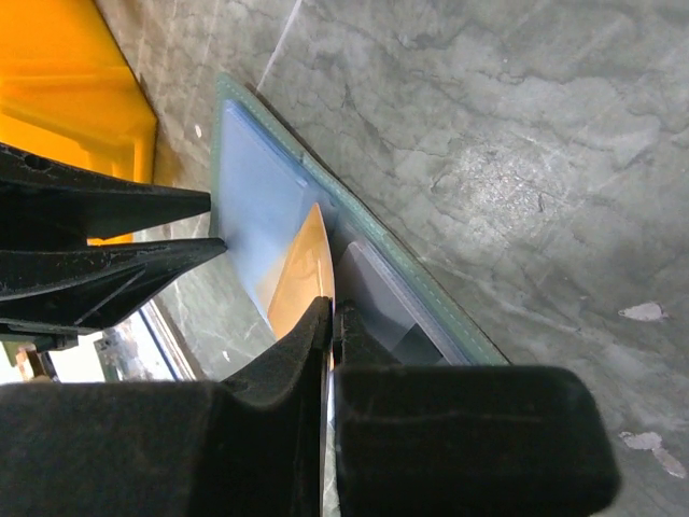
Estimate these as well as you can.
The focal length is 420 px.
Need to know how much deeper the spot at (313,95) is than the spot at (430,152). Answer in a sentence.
The extra depth of the spot at (313,95) over the spot at (430,152) is 30 mm.
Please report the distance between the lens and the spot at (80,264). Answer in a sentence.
In this image, the depth of the spot at (80,264) is roughly 177 mm.
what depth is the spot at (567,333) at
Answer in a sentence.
The camera sees the spot at (567,333) at a depth of 101 mm.
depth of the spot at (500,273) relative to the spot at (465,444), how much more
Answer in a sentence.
Subtracting the depth of the spot at (465,444) from that of the spot at (500,273) gives 80 mm.
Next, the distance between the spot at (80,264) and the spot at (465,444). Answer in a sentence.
The estimated distance from the spot at (465,444) to the spot at (80,264) is 191 mm.
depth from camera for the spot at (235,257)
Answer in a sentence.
The spot at (235,257) appears at a camera distance of 224 mm.
